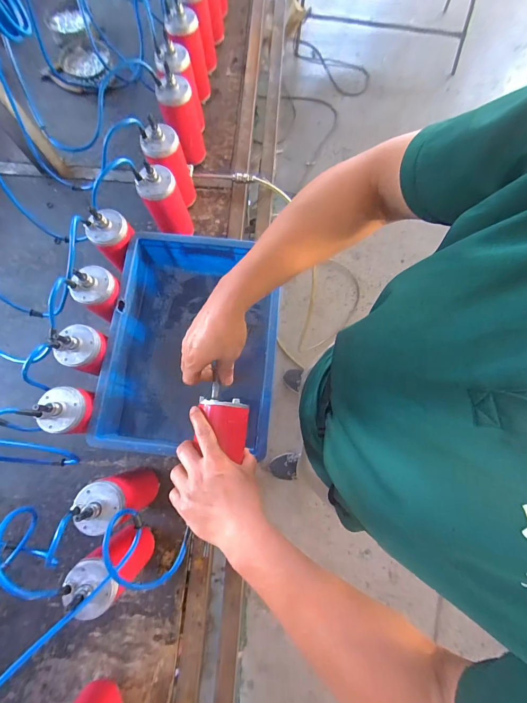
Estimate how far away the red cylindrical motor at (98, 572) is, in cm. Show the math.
Edges: (66, 609), (148, 527)
Actual span ≈ 19.1 cm
Span in pixels = √((148 - 66)² + (609 - 527)²) = 116 px
Focal length ≈ 310 px
Distance = focal length · actual span / span in pixels = 310 · 19.1 / 116 = 51.0 cm
